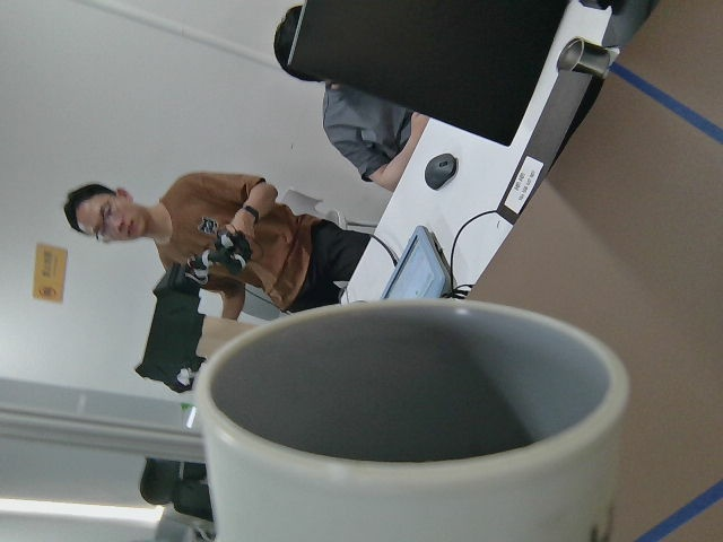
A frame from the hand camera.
Input: How far is the spot at pixel (270, 401) from where the picture was taken, in m? Reply in plain English.
Output: Maybe 0.13m.
Input: How much distance separates the camera from the spot at pixel (403, 267), in m? Reply in plain English.
Output: 1.21m from the camera.
Input: Depth-wise, which is further back, the spot at pixel (145, 68) or the spot at pixel (168, 312)? Reply in plain English.
Output: The spot at pixel (145, 68) is further away.
Input: Which lies at the greater depth: the spot at pixel (477, 372) or the spot at pixel (454, 233)? Reply in plain English.
Output: I'd go with the spot at pixel (454, 233).
Input: Say the depth of the spot at pixel (698, 382). I need it in m. Reply in plain English.
Output: The spot at pixel (698, 382) sits about 0.42m away.
